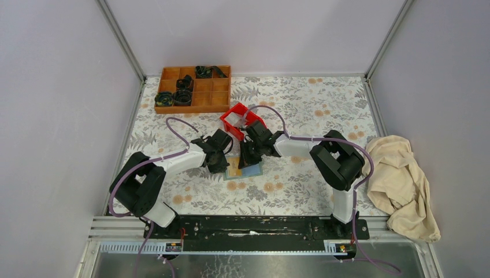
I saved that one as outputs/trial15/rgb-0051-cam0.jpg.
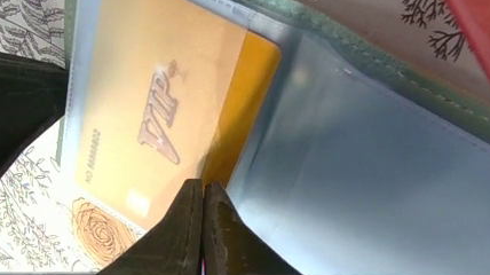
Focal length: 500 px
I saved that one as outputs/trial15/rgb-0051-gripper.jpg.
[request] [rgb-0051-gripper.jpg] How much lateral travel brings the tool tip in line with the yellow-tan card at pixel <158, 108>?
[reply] 0.5in left
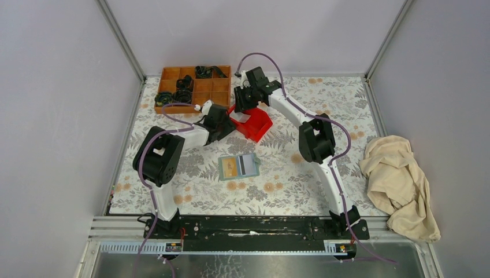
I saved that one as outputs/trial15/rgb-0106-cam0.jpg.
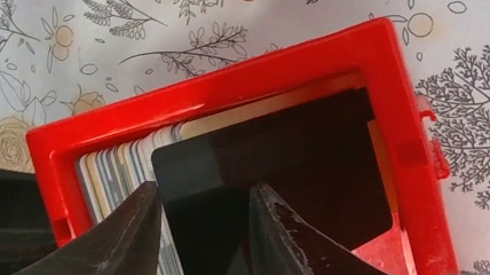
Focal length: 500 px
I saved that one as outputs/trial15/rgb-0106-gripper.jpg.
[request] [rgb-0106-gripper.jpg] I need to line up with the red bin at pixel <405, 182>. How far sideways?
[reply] 2.2in right
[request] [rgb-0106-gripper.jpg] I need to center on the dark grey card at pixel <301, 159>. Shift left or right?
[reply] right
